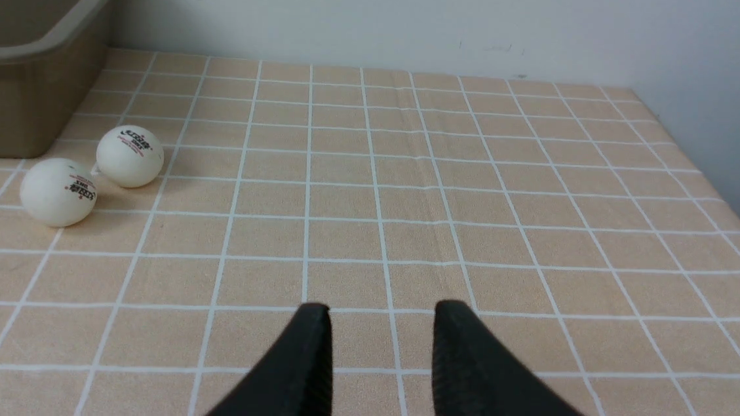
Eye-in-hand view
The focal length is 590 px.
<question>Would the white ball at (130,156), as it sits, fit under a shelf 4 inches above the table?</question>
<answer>Yes</answer>
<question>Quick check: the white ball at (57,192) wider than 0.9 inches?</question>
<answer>Yes</answer>
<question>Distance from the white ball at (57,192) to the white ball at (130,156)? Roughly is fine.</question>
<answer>2 inches</answer>
